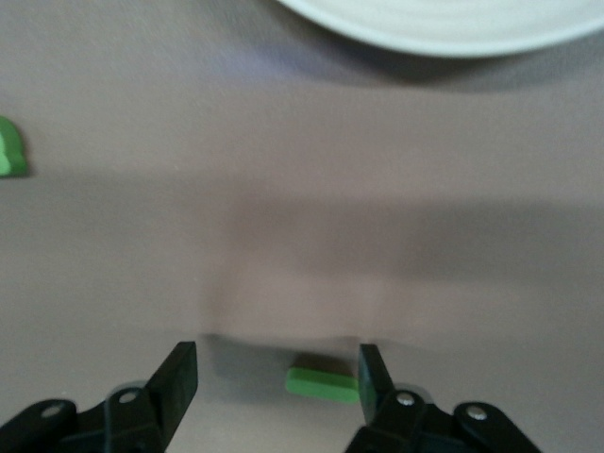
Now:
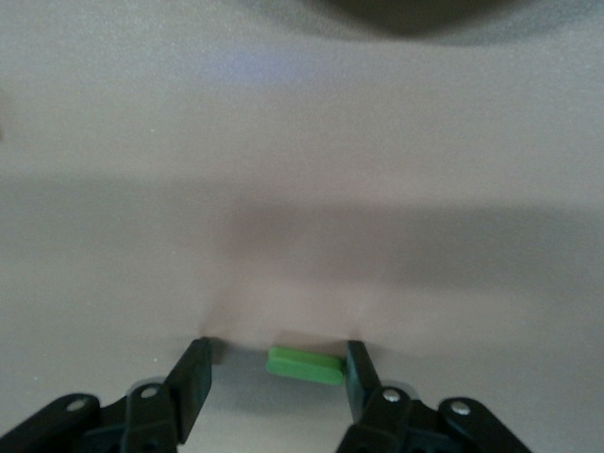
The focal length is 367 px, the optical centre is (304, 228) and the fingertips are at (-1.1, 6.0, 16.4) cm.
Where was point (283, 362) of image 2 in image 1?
[301, 383]
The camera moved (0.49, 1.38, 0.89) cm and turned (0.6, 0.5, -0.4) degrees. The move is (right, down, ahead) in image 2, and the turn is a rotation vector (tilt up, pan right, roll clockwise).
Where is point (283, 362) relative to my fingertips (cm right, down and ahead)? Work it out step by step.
Match in image 1: (301, 383)
Lens distortion: small
Corrected for the turn = (301, 383) rotated by (-0.6, -0.5, 0.4) degrees = (297, 388)
Shift in y = 388 - 362 = 26 px
Pixels from centre = 388 - 228 = 160 px
Depth = (focal length * move down - pixels from centre * move ahead) / shift = (367 * 1.38 - 160 * 0.89) / 26 = (506.46 - 142.4) / 26 = 364.06 / 26 = 14.0 cm
Right of the camera = (x - centre x) * depth / focal length = (283 - 304) * 14.0 / 367 = -0.8 cm
Down from the camera = (y - centre y) * depth / focal length = (362 - 228) * 14.0 / 367 = 5.1 cm
Offset = (right, down, depth) - fingertips = (-0.8, 5.1, 14.0) - (-1.1, 6.0, 16.4) = (0.3, -0.9, -2.4) cm
Would closing now pinch that exact spot? maybe
